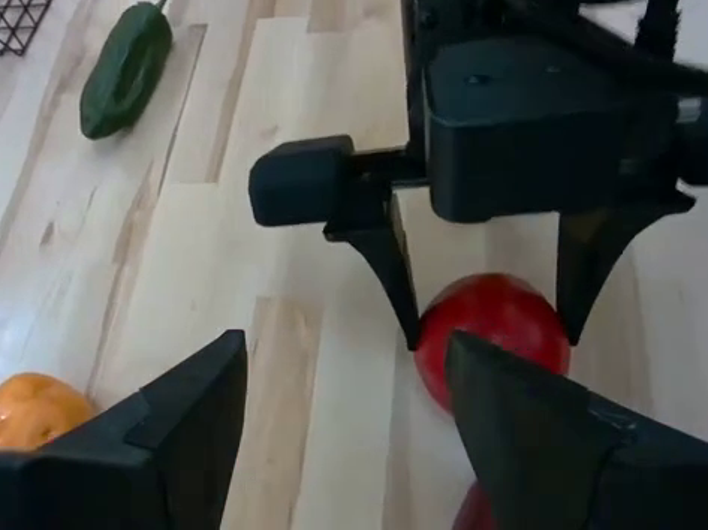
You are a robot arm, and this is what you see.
Operator: To crop away whatever lies beyond the tomato at (490,306), on the side opposite the dark green pepper at (127,71), which edge of the image would you trim, right or left?
A: right B: left
Robot: A
Operator: Packing a shelf left to right in the order shown in the photo, does the dark green pepper at (127,71) go in after or before the tomato at (490,306)?
A: after B: before
Robot: B
Operator: If depth keying removed only the more distant of the dark green pepper at (127,71) and the tomato at (490,306), would the tomato at (490,306) stay in the picture?
A: no B: yes
Robot: B
Operator: If this scene were split into depth-ordered layers for compositing, would the layer for the tomato at (490,306) sit above the layer for the dark green pepper at (127,71)?
A: yes B: no
Robot: A
